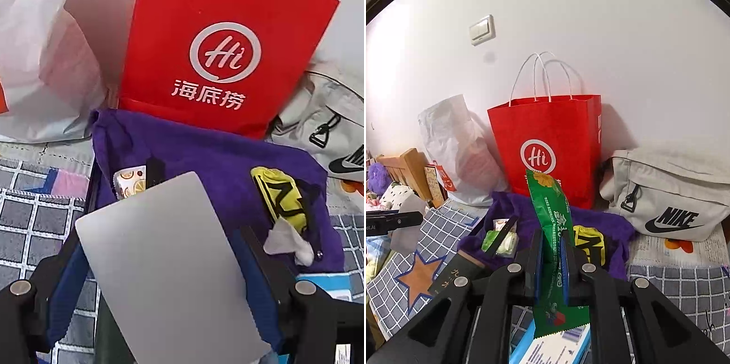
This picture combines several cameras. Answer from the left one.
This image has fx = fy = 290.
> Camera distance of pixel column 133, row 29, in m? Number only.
0.287
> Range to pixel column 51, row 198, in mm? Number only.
314
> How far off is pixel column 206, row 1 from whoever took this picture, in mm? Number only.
259
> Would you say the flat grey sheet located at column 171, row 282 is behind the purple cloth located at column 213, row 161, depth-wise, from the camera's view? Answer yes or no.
no
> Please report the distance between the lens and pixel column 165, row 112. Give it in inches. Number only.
15.4
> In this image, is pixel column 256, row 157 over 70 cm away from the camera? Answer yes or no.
no
